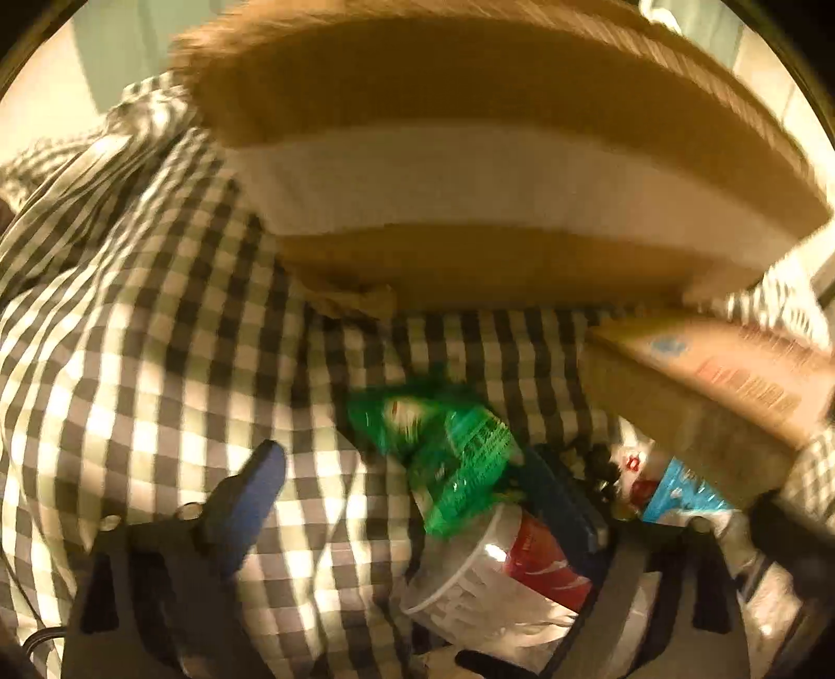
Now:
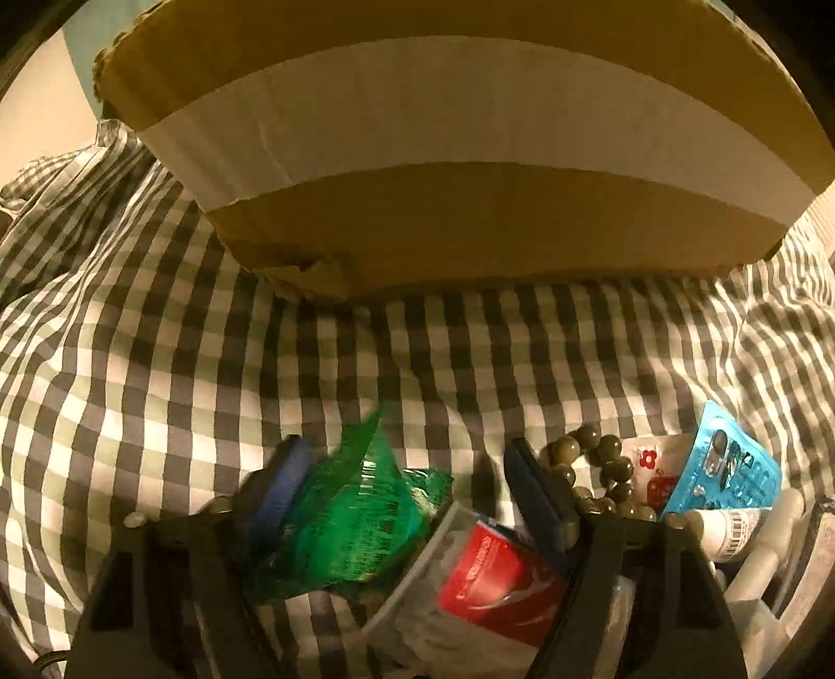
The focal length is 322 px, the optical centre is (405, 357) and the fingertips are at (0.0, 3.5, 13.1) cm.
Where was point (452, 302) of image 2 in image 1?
[469, 320]
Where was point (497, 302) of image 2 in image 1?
[507, 322]
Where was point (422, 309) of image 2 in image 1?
[441, 326]
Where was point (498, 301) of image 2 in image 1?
[509, 321]
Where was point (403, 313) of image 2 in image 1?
[423, 328]
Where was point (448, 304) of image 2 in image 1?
[465, 322]
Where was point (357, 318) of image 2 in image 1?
[381, 331]
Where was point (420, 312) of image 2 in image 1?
[440, 328]
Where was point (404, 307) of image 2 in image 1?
[424, 323]
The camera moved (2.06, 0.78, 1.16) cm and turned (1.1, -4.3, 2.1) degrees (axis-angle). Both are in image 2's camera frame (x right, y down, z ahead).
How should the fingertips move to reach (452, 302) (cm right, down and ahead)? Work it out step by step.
Same point in image 1: (469, 320)
Lens distortion: small
With the camera's turn undone = (469, 320) rotated by (-1.1, 4.3, -2.1) degrees = (493, 323)
Disparity in x = 493 - 452 = 41 px
Pixels from centre = 493 - 405 = 88 px
Depth = (focal length · move right - pixels from centre · move ahead) / disparity = (322 · 2.06 - 88 · 1.16) / 41 = (663.32 - 102.08) / 41 = 561.24 / 41 = 13.7 cm
Right of the camera = (x - centre x) · depth / focal length = (452 - 405) · 13.7 / 322 = 2.0 cm
Down from the camera = (y - centre y) · depth / focal length = (302 - 357) · 13.7 / 322 = -2.3 cm
Offset = (right, down, depth) - fingertips = (2.0, -2.3, 13.7) - (0.0, 3.5, 13.1) = (2.0, -5.8, 0.6) cm
Would closing now pinch that exact spot? no
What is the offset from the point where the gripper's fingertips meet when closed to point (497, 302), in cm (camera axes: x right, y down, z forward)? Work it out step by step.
Same point in image 1: (507, 322)
Lens distortion: small
With the camera's turn undone = (507, 322) rotated by (-1.1, 4.3, -2.1) degrees = (533, 323)
Disparity in x = 533 - 497 = 36 px
Pixels from centre = 533 - 405 = 128 px
Depth = (focal length · move right - pixels from centre · move ahead) / disparity = (322 · 2.06 - 128 · 1.16) / 36 = (663.32 - 148.48) / 36 = 514.84 / 36 = 14.3 cm
Right of the camera ≈ 4.2 cm
Down from the camera ≈ -2.6 cm
Offset = (right, down, depth) - fingertips = (4.2, -2.6, 14.3) - (0.0, 3.5, 13.1) = (4.2, -6.1, 1.2) cm
Would closing now pinch that exact spot? no
